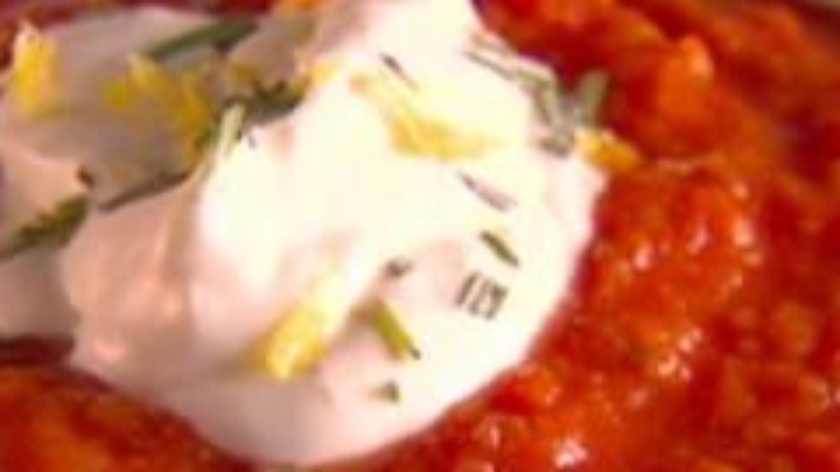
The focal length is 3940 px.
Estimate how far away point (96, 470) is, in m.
0.30
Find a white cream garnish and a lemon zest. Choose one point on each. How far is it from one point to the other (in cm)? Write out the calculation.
White cream garnish: pixel (288, 211), depth ≈ 31.5 cm
Lemon zest: pixel (421, 124), depth ≈ 32.2 cm
Gap across the image ≈ 1.3 cm
Depth gap = 32.2 - 31.5 = 0.7 cm
Straight-line distance = √(gap across the image² + depth gap²) = √(1.3² + 0.7²) = 1.5 cm
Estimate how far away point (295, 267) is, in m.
0.31
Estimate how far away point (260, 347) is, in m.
0.31
